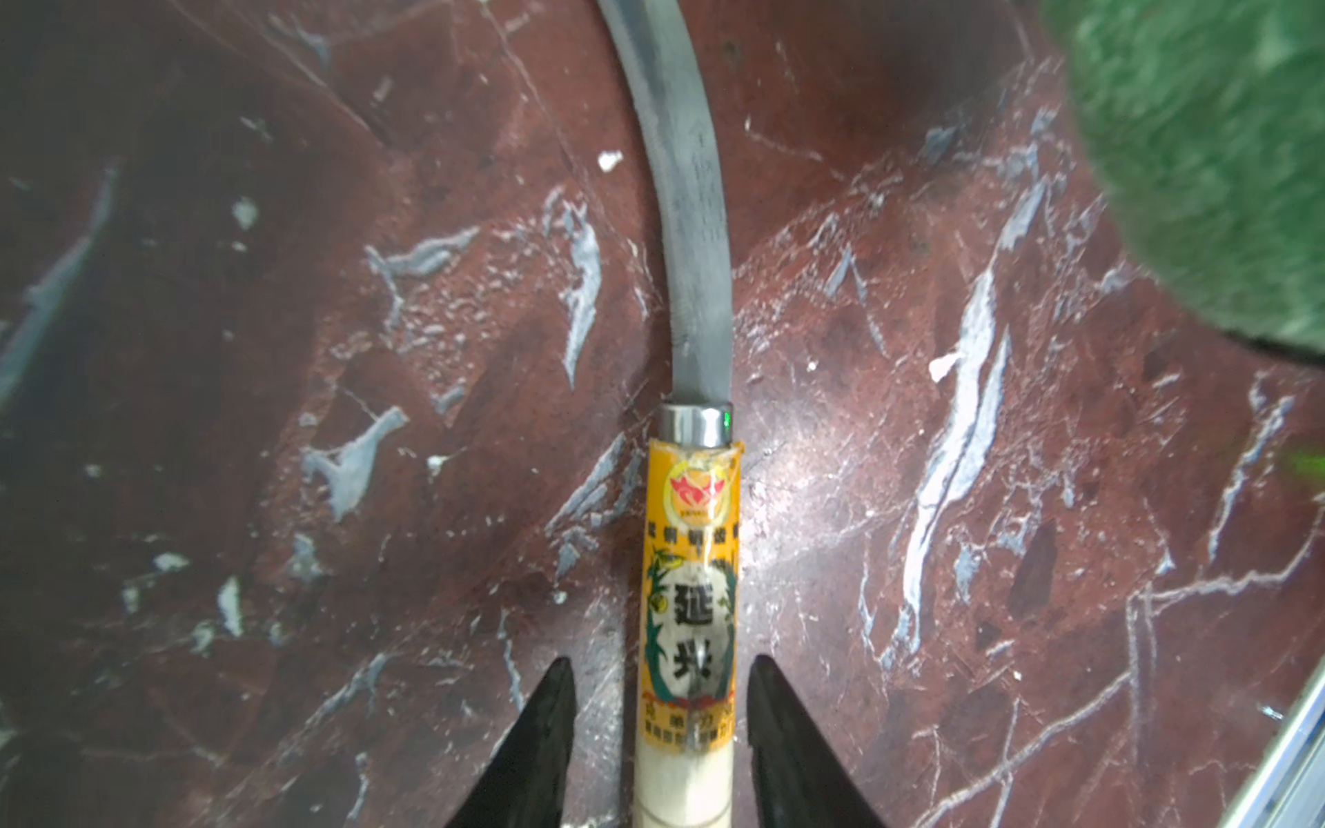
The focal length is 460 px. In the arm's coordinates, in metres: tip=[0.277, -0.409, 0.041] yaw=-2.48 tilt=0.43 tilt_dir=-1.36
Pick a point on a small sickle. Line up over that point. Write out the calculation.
Small sickle: pixel (686, 573)
Spot straight below the gripper: (657, 664)
Gap right in the picture ≈ 0.006 m
Gap up in the picture ≈ 0.019 m
Picture right, in the arm's axes = (cos(yaw), sin(yaw)) = (cos(-2.48), sin(-2.48)) = (-0.789, -0.614)
Picture up, in the arm's axes = (-sin(yaw), cos(yaw)) = (0.614, -0.789)
Move = gap right × picture right + gap up × picture up = 0.006 × (-0.789, -0.614) + 0.019 × (0.614, -0.789) = (0.007, -0.019) m
Target = tip + move = (0.277, -0.409) + (0.007, -0.019) = (0.284, -0.428) m
Length of the move = √(0.007² + (-0.019)²) = 0.02025 m
Lined up before the move (within 0.02 m)? 0.02025 ≥ 0.02, so no
